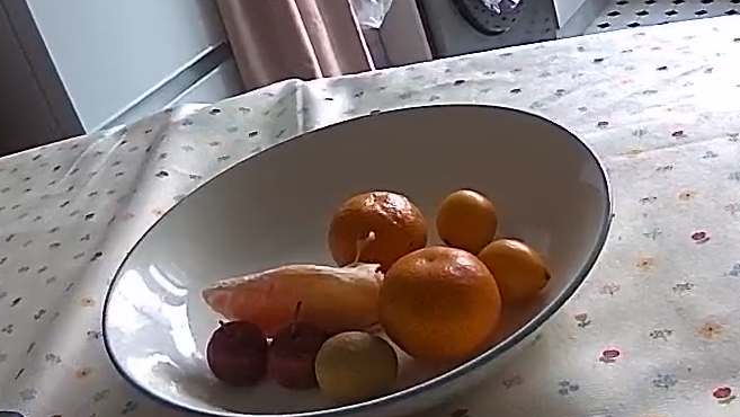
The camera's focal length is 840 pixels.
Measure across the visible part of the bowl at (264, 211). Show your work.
Physical size ≈ 19.5 cm
Opposite edges: (104, 335), (609, 209)
Size in the image = √((609 - 104)² + (335 - 209)²) = 520 px
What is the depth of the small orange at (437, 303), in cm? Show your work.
Physical size ≈ 4.1 cm
Opposite edges: (380, 303), (500, 303)
Size in the image = 500 - 380 = 120 px
Depth = focal length · physical size / size in the image = 840 · 4.1 / 120 = 28.7 cm
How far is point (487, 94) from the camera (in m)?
0.48
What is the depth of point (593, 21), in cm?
239.2
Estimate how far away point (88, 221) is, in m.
0.51
